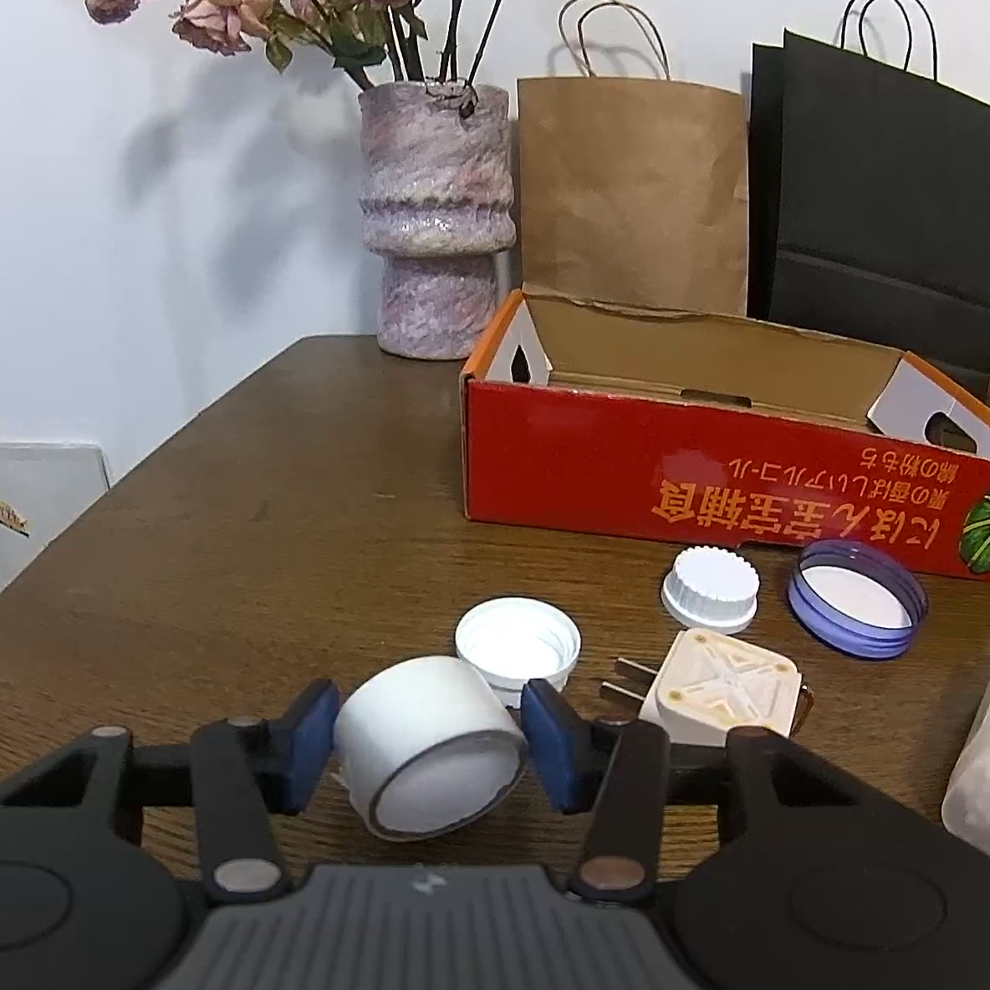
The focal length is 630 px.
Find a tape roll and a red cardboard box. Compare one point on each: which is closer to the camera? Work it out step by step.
Tape roll: pixel (428, 746), depth ≈ 12.8 cm
Red cardboard box: pixel (688, 428), depth ≈ 24.2 cm
Depths: 12.8 < 24.2
Closer: tape roll
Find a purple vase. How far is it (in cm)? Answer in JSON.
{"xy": [437, 198], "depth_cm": 42.9}
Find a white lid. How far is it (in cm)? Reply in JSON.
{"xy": [711, 587], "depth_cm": 22.4}
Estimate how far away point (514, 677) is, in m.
0.188
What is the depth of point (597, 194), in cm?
46.2
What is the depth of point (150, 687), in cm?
20.6
